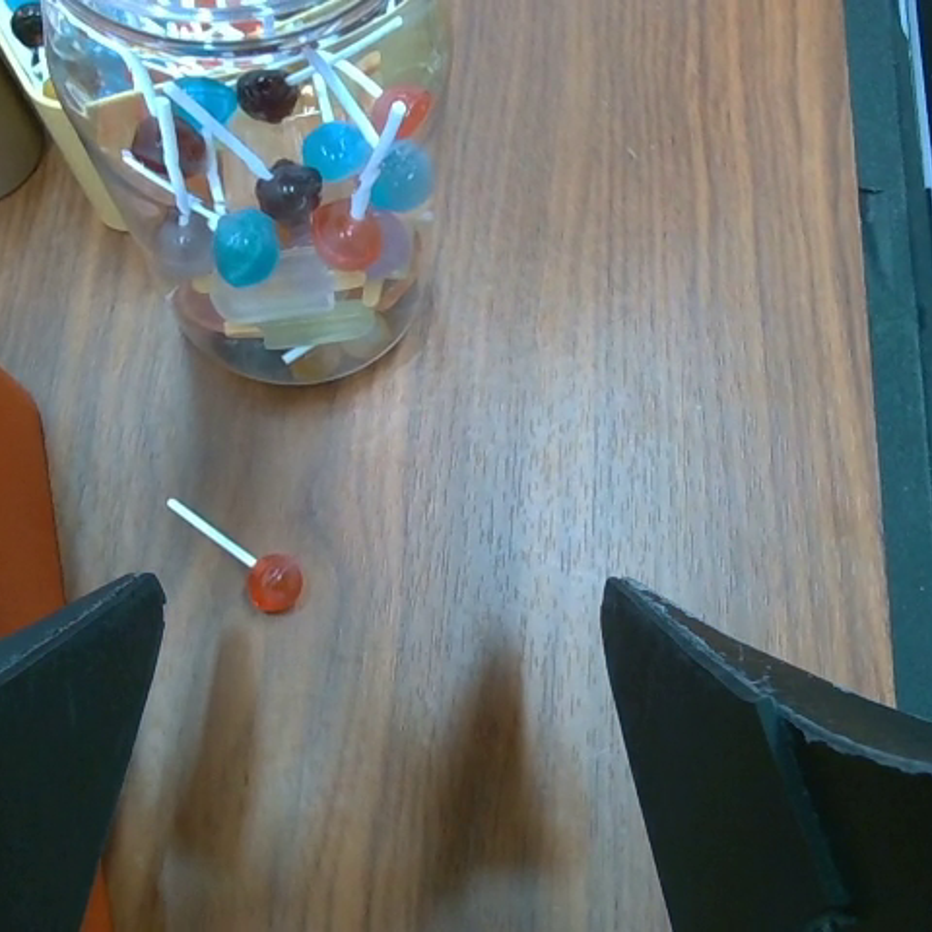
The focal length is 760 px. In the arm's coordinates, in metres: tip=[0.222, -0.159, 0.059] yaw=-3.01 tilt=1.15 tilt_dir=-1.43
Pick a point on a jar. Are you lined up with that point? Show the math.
Jar: pixel (253, 134)
Going straight down, the gripper lands at: (390, 625)
Gap right in the image ≈ -0.025 m
Gap up in the image ≈ 0.080 m
Image right, in the arm's axes = (cos(yaw), sin(yaw)) = (cos(-3.01), sin(-3.01)) = (-0.991, -0.131)
Image up, in the arm's axes = (-sin(yaw), cos(yaw)) = (0.131, -0.991)
Move = gap right × image right + gap up × image up = -0.025 × (-0.991, -0.131) + 0.080 × (0.131, -0.991) = (0.035, -0.076) m
New position = tip + move = (0.222, -0.159) + (0.035, -0.076) = (0.257, -0.235) m
Length of the move = √(0.035² + (-0.076)²) = 0.084 m
Lined up (within 0.02 m)? 0.084 ≥ 0.02, so no
